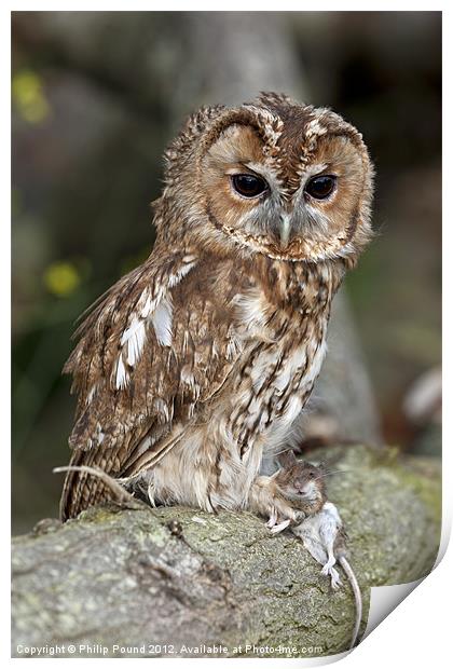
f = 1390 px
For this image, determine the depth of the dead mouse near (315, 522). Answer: approx. 100 centimetres
